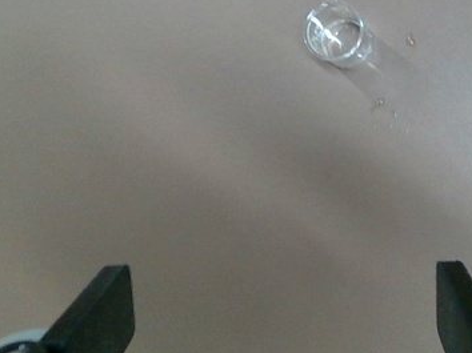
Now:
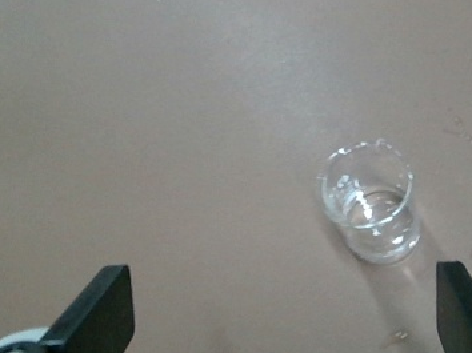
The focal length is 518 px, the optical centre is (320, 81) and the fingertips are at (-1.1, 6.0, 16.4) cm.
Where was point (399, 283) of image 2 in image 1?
[369, 73]
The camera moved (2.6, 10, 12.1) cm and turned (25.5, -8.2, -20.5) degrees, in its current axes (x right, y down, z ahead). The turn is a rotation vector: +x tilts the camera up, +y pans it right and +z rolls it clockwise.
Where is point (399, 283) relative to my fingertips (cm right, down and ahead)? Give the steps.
Same point in image 1: (369, 73)
Lens distortion: small
Without the rotation = (369, 73) rotated by (-25.5, 8.2, 20.5) degrees = (409, 352)
Disparity in y = 352 - 283 = 69 px
Pixels from centre = 352 - 81 = 271 px
Depth = (focal length * move down - pixels from centre * move ahead) / disparity = (518 * 10 - 271 * 12.1) / 69 = (5180 - 3279.1) / 69 = 1900.9 / 69 = 27.5 cm
Right of the camera = (x - centre x) * depth / focal length = (399 - 320) * 27.5 / 518 = 4.2 cm
Down from the camera = (y - centre y) * depth / focal length = (283 - 81) * 27.5 / 518 = 10.7 cm
From the fingertips = (right, down, depth) - fingertips = (4.2, 10.7, 27.5) - (-1.1, 6.0, 16.4) = (5.3, 4.7, 11.1) cm
Between the fingers? no
